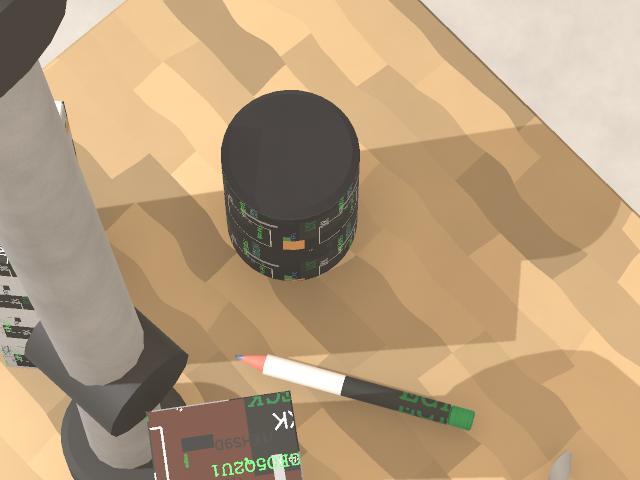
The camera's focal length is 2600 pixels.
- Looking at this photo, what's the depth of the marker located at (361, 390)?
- The image puts the marker located at (361, 390) at a depth of 144 cm.
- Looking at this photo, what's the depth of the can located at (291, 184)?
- The image puts the can located at (291, 184) at a depth of 137 cm.
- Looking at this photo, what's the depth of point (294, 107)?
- The image puts point (294, 107) at a depth of 139 cm.
